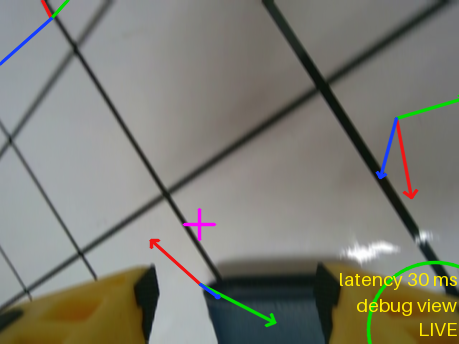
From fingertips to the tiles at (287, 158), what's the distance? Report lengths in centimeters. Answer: 6.0cm
